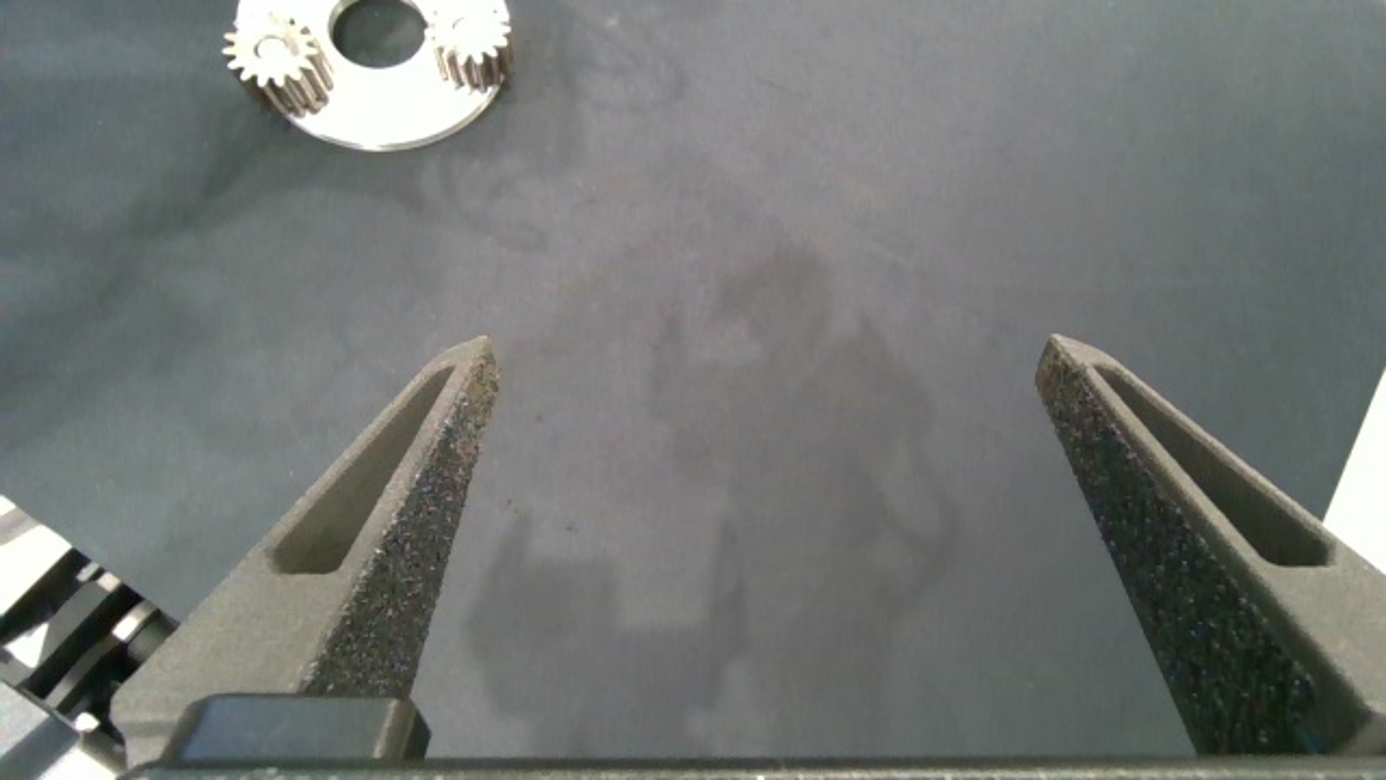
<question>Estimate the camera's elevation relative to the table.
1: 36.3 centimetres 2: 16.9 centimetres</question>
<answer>1: 36.3 centimetres</answer>
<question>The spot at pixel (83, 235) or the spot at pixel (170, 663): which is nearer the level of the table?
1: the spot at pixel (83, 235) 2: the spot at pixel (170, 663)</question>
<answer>1: the spot at pixel (83, 235)</answer>
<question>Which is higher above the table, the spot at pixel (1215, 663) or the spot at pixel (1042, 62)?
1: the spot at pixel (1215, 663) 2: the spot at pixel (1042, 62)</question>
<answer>1: the spot at pixel (1215, 663)</answer>
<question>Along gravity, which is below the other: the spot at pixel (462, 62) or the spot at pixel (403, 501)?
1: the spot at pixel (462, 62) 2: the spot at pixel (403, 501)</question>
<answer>1: the spot at pixel (462, 62)</answer>
